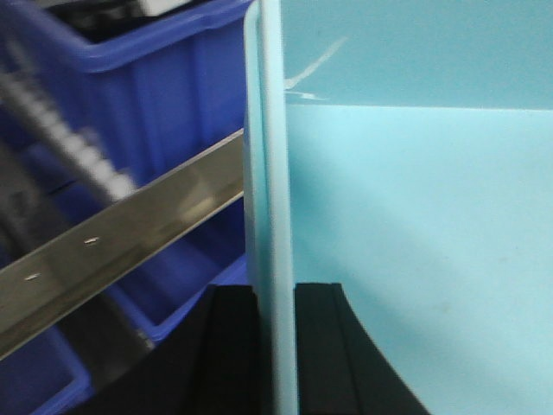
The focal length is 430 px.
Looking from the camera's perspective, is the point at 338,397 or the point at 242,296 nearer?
the point at 338,397

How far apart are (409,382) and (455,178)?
0.093 metres

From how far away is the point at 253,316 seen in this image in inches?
3.72

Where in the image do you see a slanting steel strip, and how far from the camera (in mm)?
[130, 243], 425 mm

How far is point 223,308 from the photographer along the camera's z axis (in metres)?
0.097

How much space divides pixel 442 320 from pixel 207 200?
31.6cm

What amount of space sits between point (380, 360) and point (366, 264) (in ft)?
0.357

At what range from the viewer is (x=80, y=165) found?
505 millimetres

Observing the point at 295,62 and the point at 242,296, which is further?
the point at 295,62

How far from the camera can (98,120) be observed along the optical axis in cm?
43.4

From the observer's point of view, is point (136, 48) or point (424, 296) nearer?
point (424, 296)

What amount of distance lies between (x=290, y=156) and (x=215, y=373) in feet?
0.434

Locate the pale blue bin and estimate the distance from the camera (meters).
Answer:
[415, 217], 0.193 meters

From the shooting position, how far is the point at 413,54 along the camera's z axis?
19.1cm

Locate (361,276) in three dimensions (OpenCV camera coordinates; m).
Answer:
(0.040, 0.038, 0.183)

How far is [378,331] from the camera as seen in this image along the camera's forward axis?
174mm

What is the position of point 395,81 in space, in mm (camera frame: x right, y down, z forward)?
(61, -50, 203)

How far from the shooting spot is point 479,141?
21.1 centimetres

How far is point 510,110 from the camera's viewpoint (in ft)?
0.722
